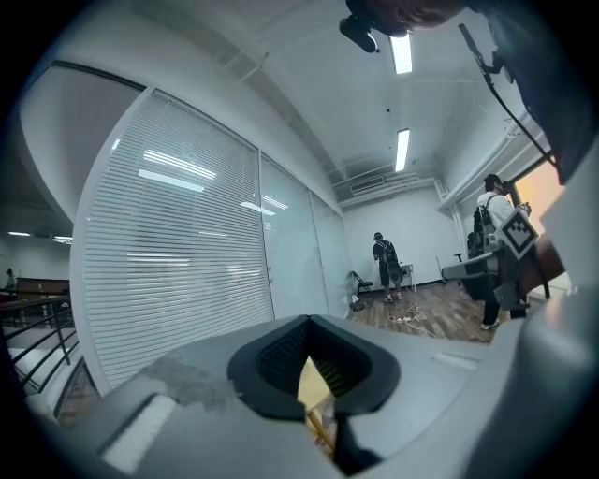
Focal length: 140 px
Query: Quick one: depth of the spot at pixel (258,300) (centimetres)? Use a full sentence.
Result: From where the picture was taken, the spot at pixel (258,300) is about 97.2 cm away.
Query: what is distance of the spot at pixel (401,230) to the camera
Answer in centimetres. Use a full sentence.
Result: Along the camera's viewing axis, the spot at pixel (401,230) is 364.4 cm out.
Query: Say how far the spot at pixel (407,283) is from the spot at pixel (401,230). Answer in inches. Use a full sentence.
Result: The distance separating the spot at pixel (407,283) and the spot at pixel (401,230) is roughly 61.7 in.
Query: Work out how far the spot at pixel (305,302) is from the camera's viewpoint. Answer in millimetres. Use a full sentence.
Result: Along the camera's viewing axis, the spot at pixel (305,302) is 1502 mm out.
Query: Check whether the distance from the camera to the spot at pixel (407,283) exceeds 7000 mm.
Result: nope
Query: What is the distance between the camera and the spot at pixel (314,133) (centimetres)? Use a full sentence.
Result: The spot at pixel (314,133) has a depth from the camera of 235.7 cm.
